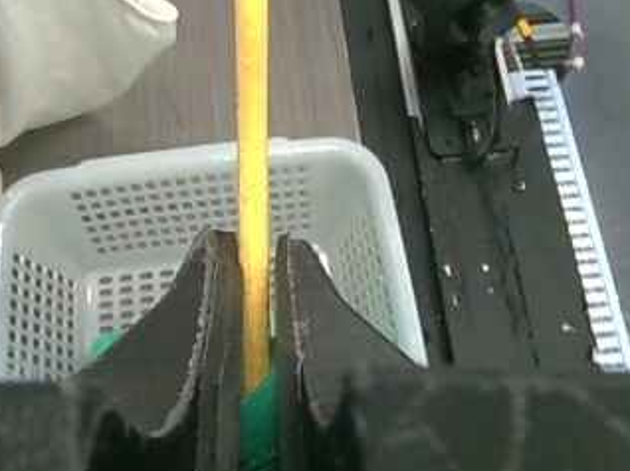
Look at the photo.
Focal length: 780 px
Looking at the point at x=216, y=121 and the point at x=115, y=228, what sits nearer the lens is the point at x=115, y=228.
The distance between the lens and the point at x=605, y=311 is 58.9 centimetres.
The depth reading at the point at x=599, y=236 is 60.8 centimetres.
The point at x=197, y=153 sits 51.8 centimetres from the camera.
